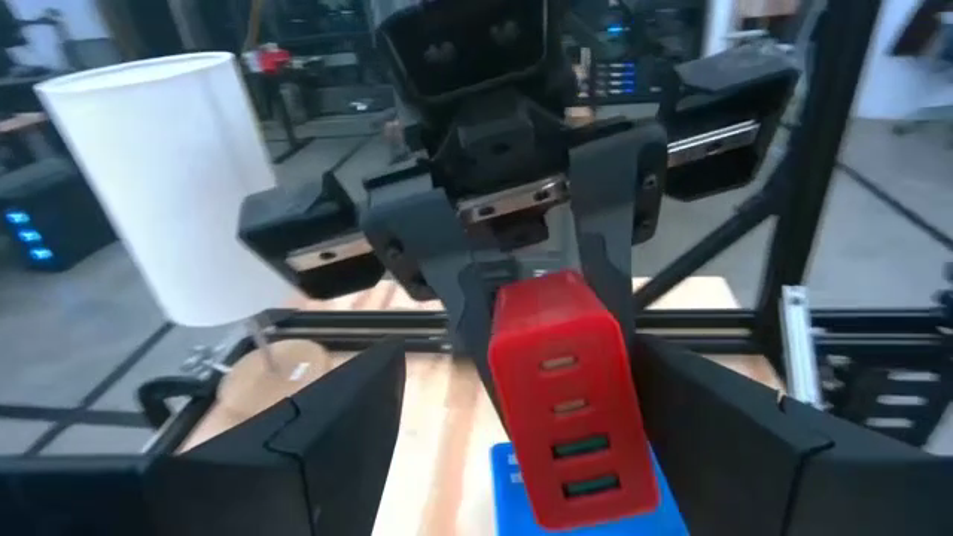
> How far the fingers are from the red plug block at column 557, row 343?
1.1 cm from the fingertips.
